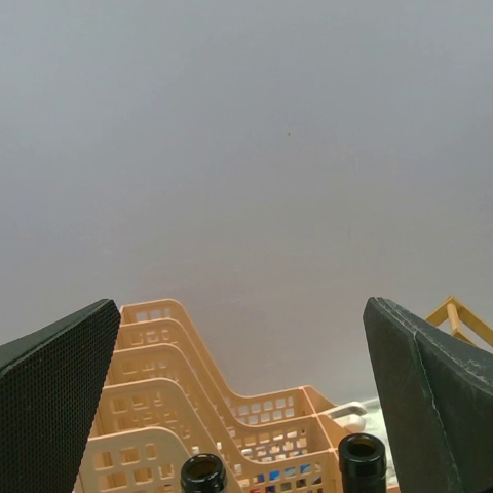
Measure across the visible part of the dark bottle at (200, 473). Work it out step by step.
True size ≈ 2.7 cm
Endpoints: (181, 473), (225, 473)
Size in the image = 225 - 181 = 44 px
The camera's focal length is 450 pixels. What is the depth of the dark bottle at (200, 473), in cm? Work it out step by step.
Depth = focal length * true size / size in the image = 450 * 2.7 / 44 = 27.6 cm
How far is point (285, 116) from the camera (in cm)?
67.5
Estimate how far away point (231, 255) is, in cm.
71.0
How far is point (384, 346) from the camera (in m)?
0.129
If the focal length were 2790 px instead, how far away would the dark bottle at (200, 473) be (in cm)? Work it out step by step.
Depth = focal length * true size / size in the image = 2790 * 2.7 / 44 = 171.2 cm
